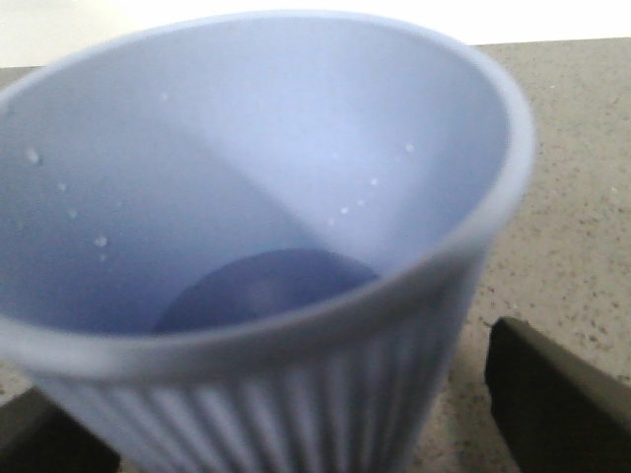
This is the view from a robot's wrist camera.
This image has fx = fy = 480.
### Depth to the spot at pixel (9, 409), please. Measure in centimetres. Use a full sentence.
The distance from the camera to the spot at pixel (9, 409) is 7.2 cm.

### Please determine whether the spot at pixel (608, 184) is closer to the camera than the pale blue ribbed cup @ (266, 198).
No.

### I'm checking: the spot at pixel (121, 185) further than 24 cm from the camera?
No.

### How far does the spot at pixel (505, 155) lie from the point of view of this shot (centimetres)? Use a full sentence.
Along the camera's viewing axis, the spot at pixel (505, 155) is 7.7 cm out.

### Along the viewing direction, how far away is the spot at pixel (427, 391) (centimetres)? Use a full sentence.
The z-distance from the camera to the spot at pixel (427, 391) is 8.5 cm.

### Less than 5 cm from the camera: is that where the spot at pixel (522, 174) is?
No.

